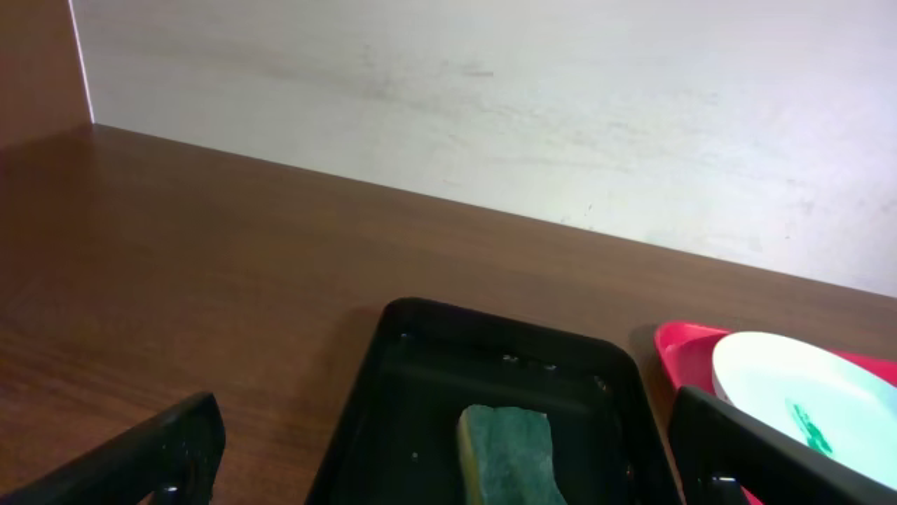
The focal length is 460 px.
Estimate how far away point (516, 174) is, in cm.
60.9
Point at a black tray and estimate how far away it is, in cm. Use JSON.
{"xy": [453, 358], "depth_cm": 35.5}
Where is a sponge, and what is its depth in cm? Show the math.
Pixel: (502, 434)
Opposite edges: (460, 455), (551, 455)
Apparent span = 551 - 460 = 91 px
Physical span ≈ 5.4 cm
Distance from the camera = focal length * physical span / apparent span = 460 * 5.4 / 91 = 27.3 cm
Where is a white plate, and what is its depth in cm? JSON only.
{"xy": [782, 379], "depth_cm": 40.4}
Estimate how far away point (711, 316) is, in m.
0.49
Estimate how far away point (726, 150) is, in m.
0.56
